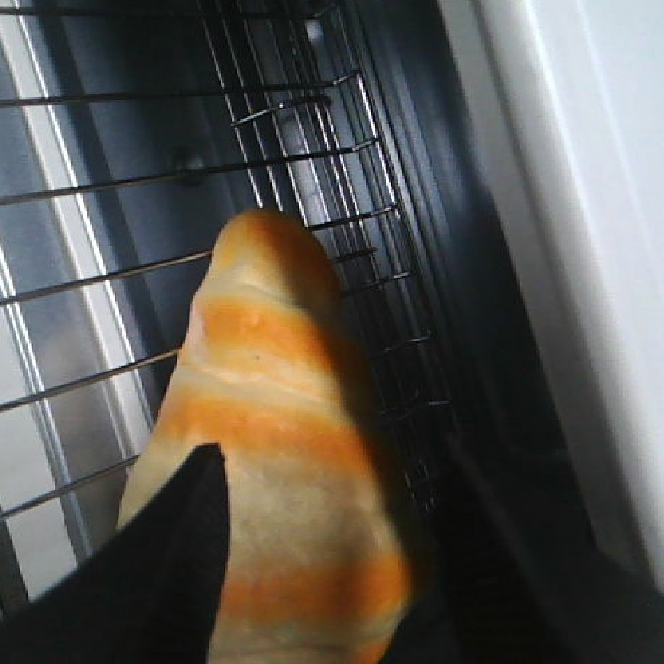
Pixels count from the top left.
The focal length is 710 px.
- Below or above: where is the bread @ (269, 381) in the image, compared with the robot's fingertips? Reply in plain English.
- The bread @ (269, 381) appears above the robot's fingertips in the image.
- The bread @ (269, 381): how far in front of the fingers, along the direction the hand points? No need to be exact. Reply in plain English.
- Roughly 2 inches ahead of the tips.
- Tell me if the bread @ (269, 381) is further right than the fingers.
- Nope.
